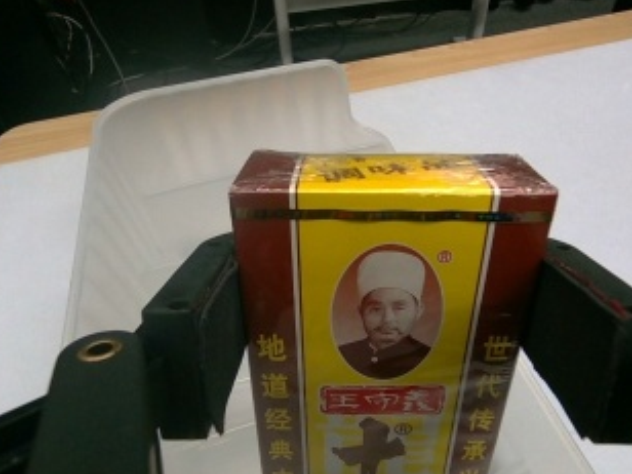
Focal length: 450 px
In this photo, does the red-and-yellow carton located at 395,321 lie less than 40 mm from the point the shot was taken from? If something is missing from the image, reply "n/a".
No
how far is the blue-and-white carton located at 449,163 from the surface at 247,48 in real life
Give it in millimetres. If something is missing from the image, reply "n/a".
n/a
